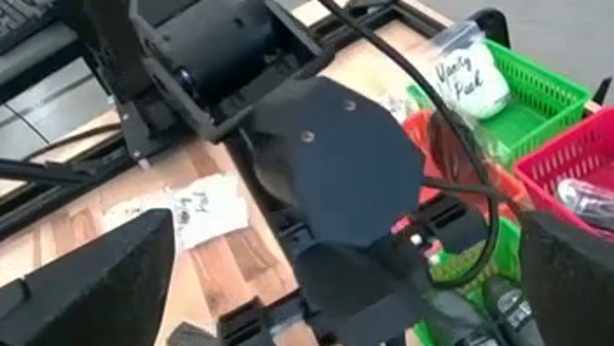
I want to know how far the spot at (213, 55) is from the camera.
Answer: 29.6 cm
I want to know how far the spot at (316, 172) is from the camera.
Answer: 24.7 cm
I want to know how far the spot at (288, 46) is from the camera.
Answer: 31.1 cm
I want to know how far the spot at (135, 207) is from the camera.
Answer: 71.5 cm
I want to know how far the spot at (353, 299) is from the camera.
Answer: 29.6 cm
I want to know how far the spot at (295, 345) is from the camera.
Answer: 50.9 cm
